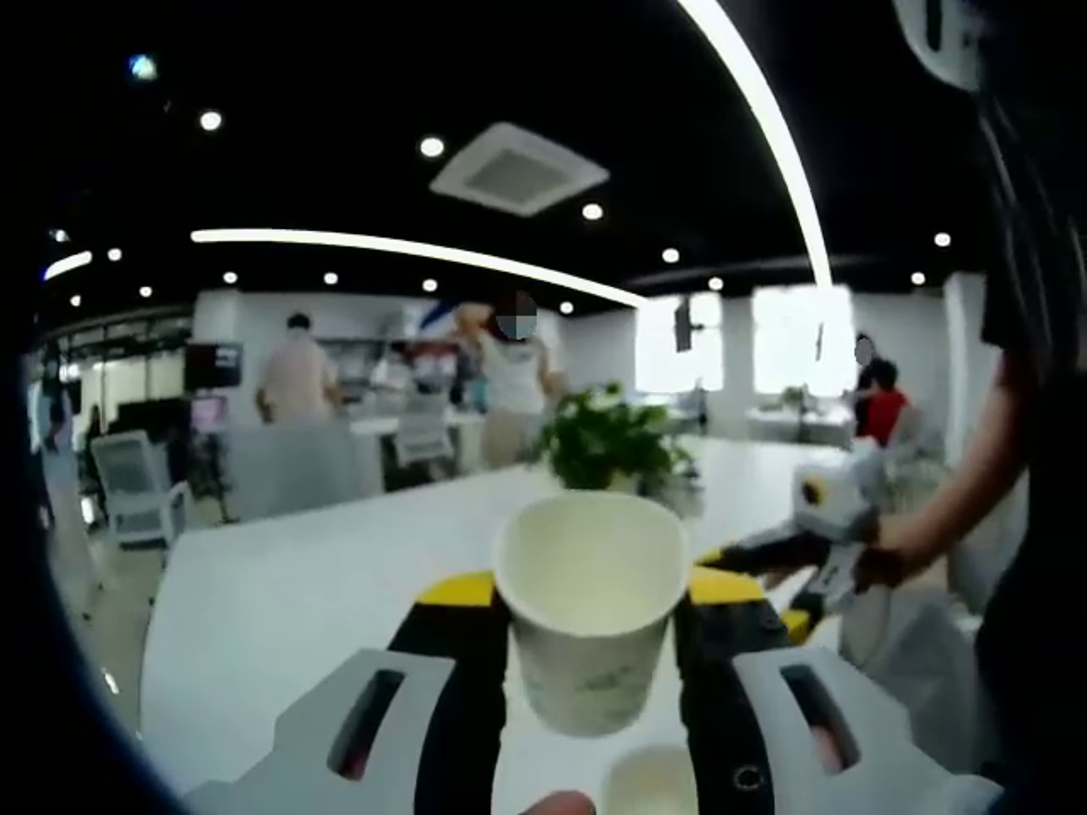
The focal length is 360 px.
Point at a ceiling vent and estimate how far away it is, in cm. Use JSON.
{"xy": [512, 170], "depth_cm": 194.2}
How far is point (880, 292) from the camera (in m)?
3.624
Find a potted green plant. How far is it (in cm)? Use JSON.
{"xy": [602, 442], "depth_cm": 77.5}
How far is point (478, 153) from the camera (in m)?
1.706
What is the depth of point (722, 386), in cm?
540.2
